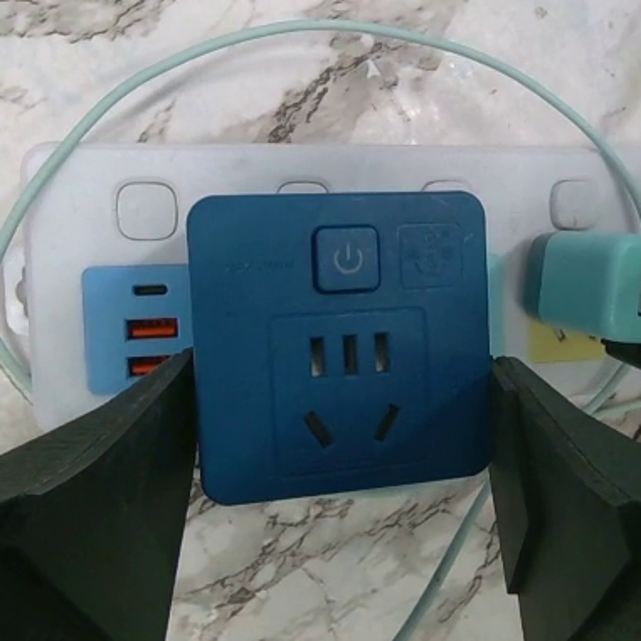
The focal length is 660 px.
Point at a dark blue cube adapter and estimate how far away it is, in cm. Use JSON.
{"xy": [342, 305], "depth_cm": 12.7}
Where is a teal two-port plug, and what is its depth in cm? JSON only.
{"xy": [621, 288], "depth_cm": 15.4}
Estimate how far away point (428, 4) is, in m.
0.222
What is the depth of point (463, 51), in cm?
22.5
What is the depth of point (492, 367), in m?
0.136
